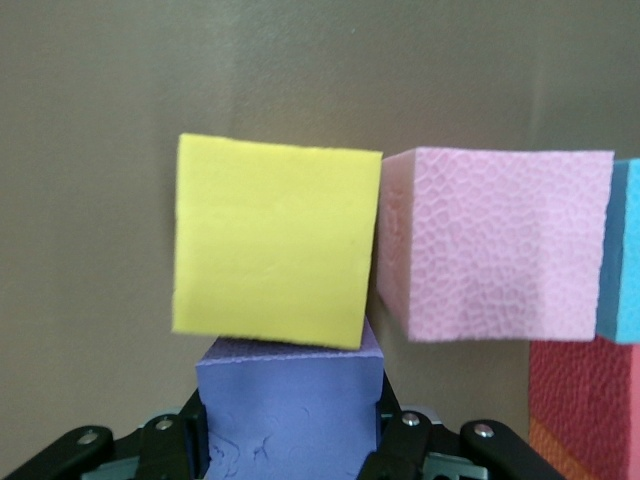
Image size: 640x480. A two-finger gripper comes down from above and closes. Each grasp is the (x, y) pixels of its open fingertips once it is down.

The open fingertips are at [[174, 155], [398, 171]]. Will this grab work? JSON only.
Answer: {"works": false, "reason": "blocked"}

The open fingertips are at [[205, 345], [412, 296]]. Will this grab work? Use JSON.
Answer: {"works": false, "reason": "blocked"}

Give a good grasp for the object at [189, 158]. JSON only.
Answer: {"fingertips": [[243, 338], [306, 115]]}

